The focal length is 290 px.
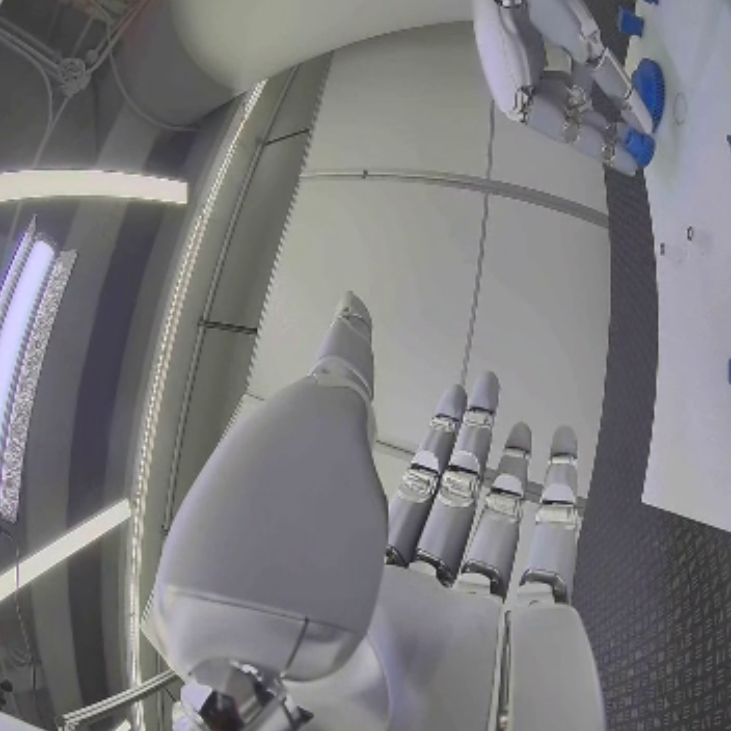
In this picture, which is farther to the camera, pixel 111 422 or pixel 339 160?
pixel 111 422

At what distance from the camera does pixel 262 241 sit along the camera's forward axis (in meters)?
1.904

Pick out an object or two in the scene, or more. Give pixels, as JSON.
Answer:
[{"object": "gear", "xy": [648, 92]}]

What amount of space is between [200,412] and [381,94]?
6.435ft

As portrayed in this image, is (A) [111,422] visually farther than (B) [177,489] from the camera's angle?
No

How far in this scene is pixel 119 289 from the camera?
141.7cm

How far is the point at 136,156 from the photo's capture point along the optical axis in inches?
55.50

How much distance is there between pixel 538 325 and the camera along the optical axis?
793 mm

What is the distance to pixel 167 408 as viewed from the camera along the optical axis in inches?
65.68

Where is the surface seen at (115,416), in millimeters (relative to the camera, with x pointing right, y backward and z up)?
(-1679, -1435, -230)

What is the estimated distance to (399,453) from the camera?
35.25 inches

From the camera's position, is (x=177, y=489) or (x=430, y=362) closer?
(x=430, y=362)

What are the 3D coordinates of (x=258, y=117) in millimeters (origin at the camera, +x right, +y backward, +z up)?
(-883, -2008, 1729)

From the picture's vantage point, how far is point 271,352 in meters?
1.155

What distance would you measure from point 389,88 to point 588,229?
3.302ft

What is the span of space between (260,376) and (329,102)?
3.888ft

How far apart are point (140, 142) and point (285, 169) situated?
43.56 inches

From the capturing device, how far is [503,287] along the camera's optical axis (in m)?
0.851
